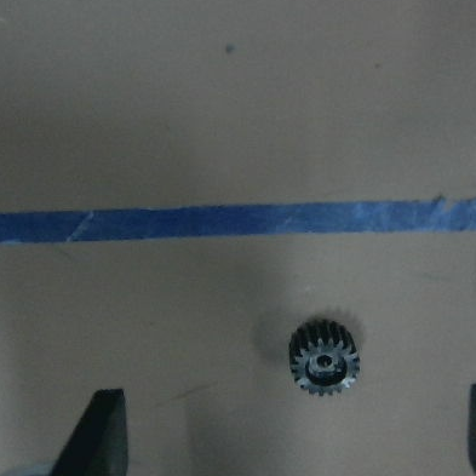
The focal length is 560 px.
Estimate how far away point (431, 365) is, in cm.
18.9
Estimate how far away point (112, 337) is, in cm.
18.3
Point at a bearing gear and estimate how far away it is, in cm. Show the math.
Pixel: (323, 353)
Endpoints: (324, 320), (324, 394)
Span in pixels = 394 - 320 = 74 px
Actual span: about 2.4 cm
Distance from the camera = focal length * actual span / span in pixels = 560 * 2.4 / 74 = 18.2 cm
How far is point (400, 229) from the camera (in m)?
0.172
